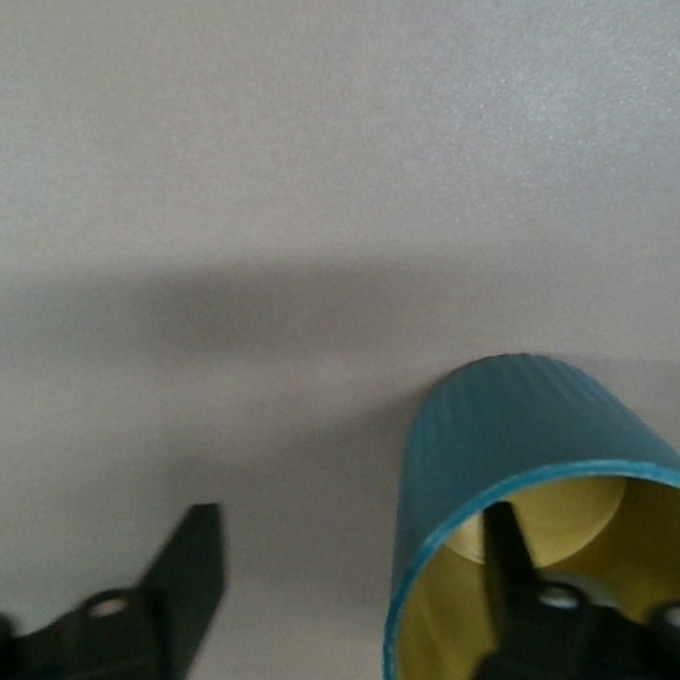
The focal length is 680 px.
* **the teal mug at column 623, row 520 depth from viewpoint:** 20.7 cm
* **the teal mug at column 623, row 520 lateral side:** right
